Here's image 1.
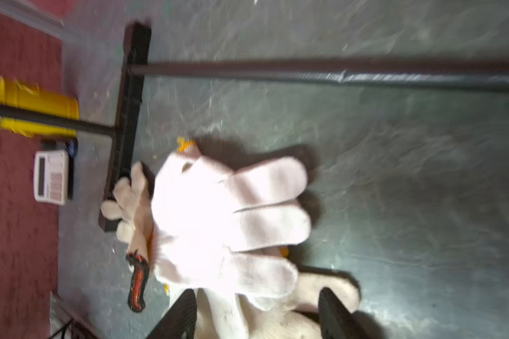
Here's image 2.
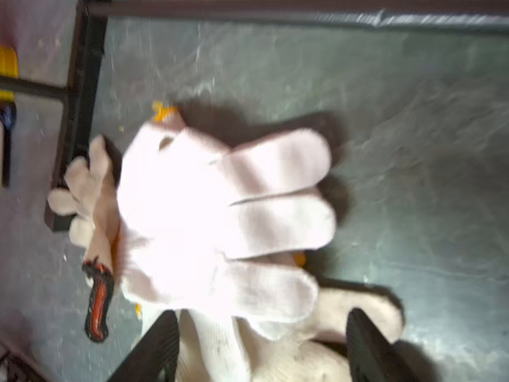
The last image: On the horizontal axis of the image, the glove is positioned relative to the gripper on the left.
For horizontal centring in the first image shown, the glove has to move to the right.
